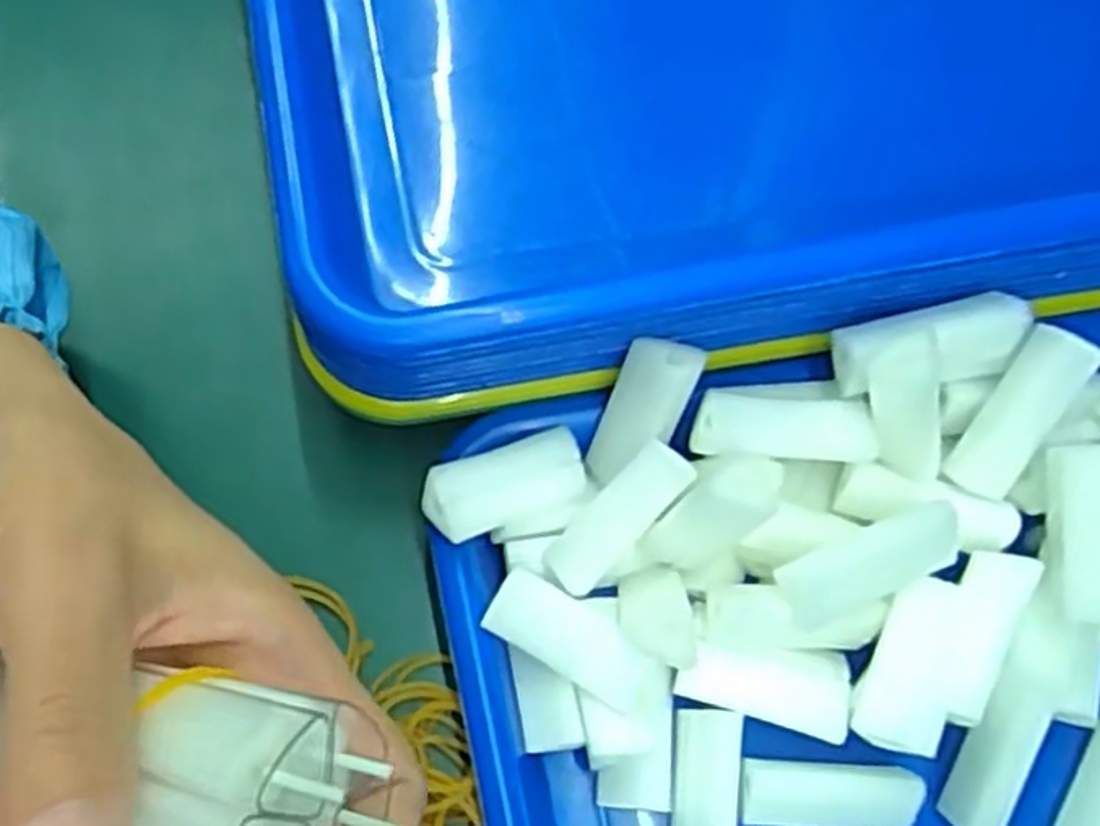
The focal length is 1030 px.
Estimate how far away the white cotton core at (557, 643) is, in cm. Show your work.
Edges: (497, 591), (654, 692)
Physical span: about 5.1 cm
Apparent span = sqrt((654 - 497)^2 + (692 - 591)^2) = 187 px
Depth = focal length * physical span / apparent span = 1030 * 5.1 / 187 = 28.1 cm
